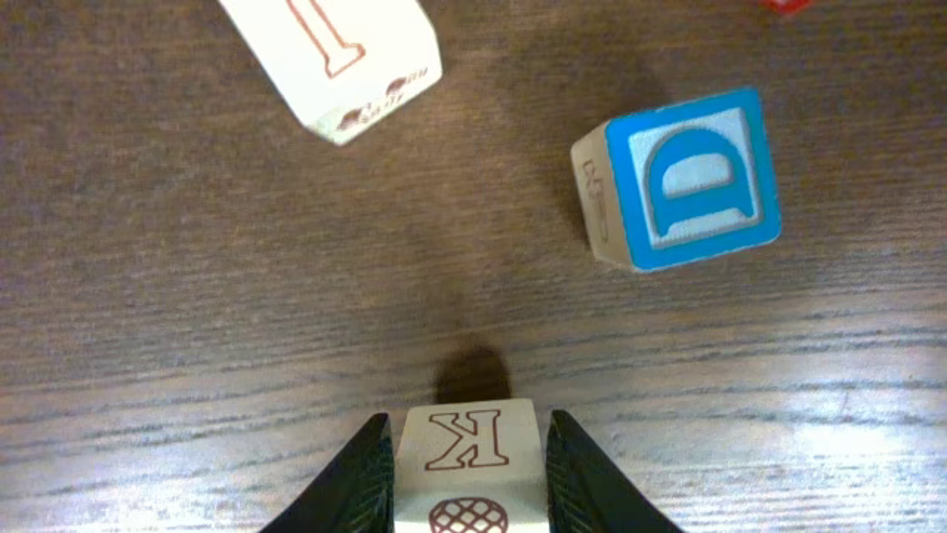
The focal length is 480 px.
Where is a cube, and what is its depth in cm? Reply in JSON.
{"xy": [672, 163], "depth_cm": 9.1}
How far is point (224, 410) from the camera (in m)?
0.127
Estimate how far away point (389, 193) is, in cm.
12.2
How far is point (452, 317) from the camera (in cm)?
12.5
